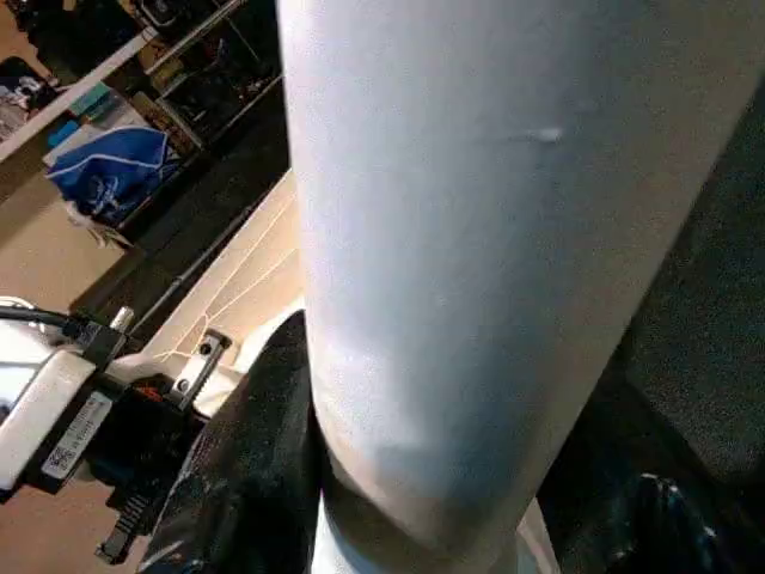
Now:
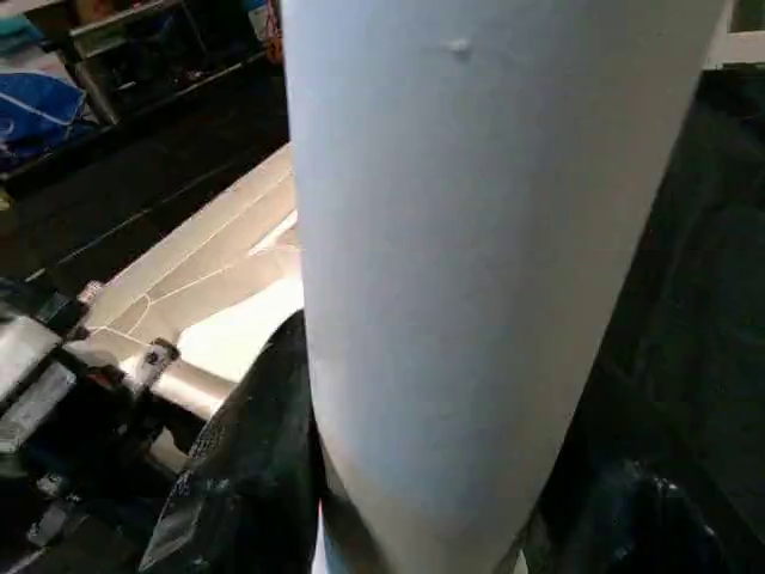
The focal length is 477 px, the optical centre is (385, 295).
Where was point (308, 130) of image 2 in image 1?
moved
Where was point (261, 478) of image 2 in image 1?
on the gripper
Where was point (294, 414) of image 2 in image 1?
on the gripper
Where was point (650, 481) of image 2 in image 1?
on the gripper
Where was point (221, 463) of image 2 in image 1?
on the gripper
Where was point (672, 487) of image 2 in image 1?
on the gripper
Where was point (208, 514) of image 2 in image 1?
on the gripper
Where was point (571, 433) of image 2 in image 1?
on the gripper
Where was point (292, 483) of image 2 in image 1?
on the gripper
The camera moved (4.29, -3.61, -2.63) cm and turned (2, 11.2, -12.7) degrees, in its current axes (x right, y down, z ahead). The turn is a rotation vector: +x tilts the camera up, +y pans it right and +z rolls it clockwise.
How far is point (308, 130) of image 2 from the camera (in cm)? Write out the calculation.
Match in image 1: it moved, so can't triangulate
Depth by eye ≈ 5.0 cm
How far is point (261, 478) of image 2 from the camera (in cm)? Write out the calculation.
Match in image 1: it moves with the camera, so can't triangulate
Depth by eye ≈ 6.0 cm
